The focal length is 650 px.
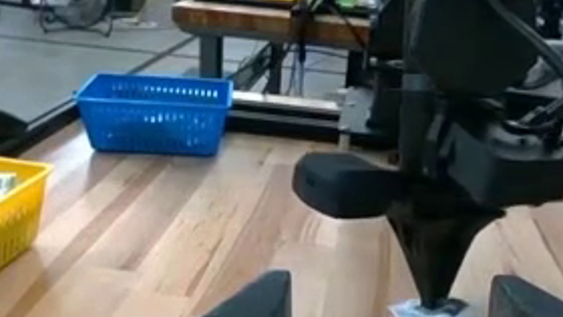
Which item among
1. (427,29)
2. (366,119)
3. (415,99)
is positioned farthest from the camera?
(366,119)

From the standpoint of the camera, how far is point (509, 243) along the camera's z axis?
1.768ft

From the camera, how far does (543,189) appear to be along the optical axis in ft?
1.121

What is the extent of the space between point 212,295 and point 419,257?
14.2 centimetres

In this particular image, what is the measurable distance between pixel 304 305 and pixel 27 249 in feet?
0.694

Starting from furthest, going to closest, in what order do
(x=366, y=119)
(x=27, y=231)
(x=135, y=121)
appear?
(x=366, y=119)
(x=135, y=121)
(x=27, y=231)

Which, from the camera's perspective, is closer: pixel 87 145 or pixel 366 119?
pixel 87 145

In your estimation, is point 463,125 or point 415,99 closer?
point 463,125

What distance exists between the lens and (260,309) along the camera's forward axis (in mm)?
89

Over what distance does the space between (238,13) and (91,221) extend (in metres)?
0.698

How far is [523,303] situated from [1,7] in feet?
17.046

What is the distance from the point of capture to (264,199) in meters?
0.604

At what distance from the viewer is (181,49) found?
402.7 centimetres

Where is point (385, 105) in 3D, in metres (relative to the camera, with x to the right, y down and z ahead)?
(0.120, -0.060, 0.744)

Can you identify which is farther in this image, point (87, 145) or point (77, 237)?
point (87, 145)

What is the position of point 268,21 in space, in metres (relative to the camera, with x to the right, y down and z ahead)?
(-0.019, -0.235, 1.147)

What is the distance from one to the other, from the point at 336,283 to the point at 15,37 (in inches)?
164.93

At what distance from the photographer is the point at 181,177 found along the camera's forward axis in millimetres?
642

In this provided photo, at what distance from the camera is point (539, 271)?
1.620 ft

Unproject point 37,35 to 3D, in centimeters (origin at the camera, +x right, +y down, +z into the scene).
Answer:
(-151.4, -76.5, 429.0)

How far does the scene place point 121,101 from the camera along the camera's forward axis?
2.196 feet

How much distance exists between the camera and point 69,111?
766mm

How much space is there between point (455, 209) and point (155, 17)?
4571 millimetres
